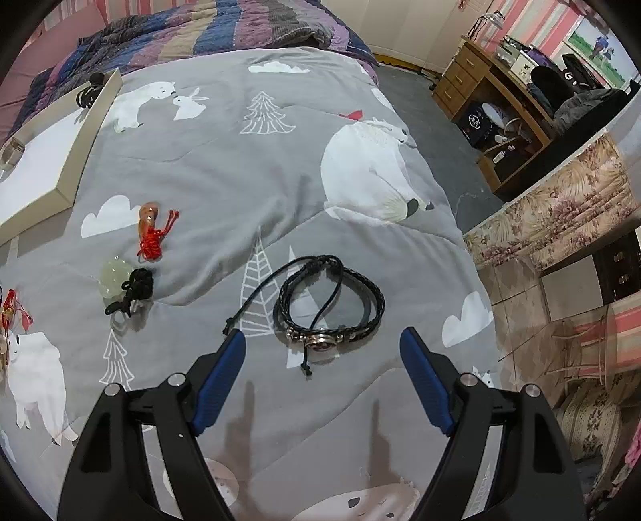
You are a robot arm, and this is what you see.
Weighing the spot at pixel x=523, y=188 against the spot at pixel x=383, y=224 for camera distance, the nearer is the spot at pixel x=383, y=224.
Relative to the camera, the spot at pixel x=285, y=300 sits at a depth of 157 mm.
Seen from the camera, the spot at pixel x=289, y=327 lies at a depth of 151 mm.
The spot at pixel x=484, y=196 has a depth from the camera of 1376 mm.
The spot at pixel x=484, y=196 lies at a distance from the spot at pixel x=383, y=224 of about 1642 mm.
